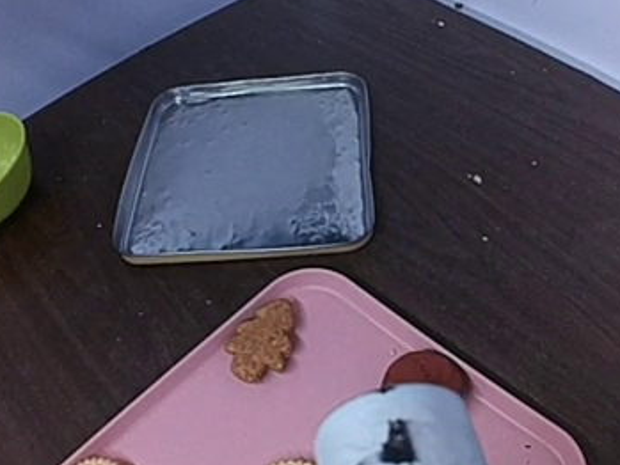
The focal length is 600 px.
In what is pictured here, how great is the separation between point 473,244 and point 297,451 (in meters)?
0.177

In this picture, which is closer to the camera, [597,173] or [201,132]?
[597,173]

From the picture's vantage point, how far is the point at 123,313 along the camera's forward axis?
15.29 inches

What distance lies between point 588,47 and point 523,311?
1.004 feet

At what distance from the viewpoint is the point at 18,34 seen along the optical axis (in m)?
0.536

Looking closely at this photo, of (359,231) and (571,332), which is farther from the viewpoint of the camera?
(359,231)

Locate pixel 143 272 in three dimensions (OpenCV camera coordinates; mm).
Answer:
(-116, 28, 408)

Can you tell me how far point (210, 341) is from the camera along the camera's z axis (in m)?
0.353

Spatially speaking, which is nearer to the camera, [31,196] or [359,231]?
[359,231]

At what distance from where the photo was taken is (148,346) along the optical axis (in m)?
0.370

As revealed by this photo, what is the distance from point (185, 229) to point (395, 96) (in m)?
0.207

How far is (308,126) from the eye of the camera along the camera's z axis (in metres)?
0.475

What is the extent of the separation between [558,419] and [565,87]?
302 millimetres

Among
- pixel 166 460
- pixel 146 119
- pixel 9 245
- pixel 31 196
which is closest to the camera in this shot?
pixel 166 460

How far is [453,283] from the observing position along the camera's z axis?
0.371 meters

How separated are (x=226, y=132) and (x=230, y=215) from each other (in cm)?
9.0

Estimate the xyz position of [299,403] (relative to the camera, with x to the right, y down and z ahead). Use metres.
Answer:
(-0.008, 0.096, 0.331)

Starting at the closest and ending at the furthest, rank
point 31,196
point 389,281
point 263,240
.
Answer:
point 389,281
point 263,240
point 31,196

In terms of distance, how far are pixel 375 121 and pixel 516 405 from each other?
0.258 m

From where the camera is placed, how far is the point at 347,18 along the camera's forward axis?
58.1cm

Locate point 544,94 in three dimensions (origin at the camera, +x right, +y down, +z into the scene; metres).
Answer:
(0.197, -0.117, 0.475)

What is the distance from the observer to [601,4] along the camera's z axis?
0.467 metres

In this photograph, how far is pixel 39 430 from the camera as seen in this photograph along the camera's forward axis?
13.37 inches
